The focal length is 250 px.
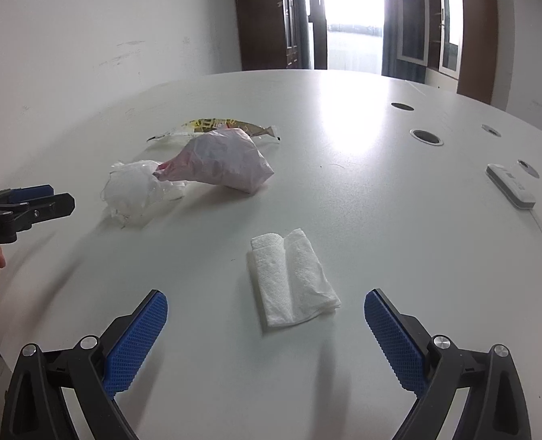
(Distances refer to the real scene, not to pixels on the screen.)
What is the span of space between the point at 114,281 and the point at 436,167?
0.411 meters

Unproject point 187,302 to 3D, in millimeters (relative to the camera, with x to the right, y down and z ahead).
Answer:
(-61, 60, 166)

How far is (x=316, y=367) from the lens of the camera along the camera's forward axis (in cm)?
12.8

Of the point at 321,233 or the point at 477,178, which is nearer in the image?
the point at 321,233

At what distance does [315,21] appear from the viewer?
70.60 inches

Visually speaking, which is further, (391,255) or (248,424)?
(391,255)

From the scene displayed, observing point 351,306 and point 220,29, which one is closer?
point 351,306

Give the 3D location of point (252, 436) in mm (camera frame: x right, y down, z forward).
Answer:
(-10, 118, 98)

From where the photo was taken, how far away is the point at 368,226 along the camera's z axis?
0.216 meters

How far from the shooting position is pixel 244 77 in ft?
2.821

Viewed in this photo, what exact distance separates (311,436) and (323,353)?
0.176 feet

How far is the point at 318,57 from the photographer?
2015 mm

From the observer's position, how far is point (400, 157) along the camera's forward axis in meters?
0.313

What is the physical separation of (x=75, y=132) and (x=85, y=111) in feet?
0.588

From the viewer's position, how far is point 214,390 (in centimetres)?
11.9

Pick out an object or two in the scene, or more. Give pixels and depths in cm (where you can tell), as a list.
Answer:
- clear bag [135, 193]
- folded white paper towel [292, 277]: 16.5 cm
- wrapper [220, 127]
- pink bag [224, 161]: 22.5 cm
- white remote [511, 185]
- table [389, 231]: 20.9 cm

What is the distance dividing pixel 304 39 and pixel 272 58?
367mm

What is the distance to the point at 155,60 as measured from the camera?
1.007 metres
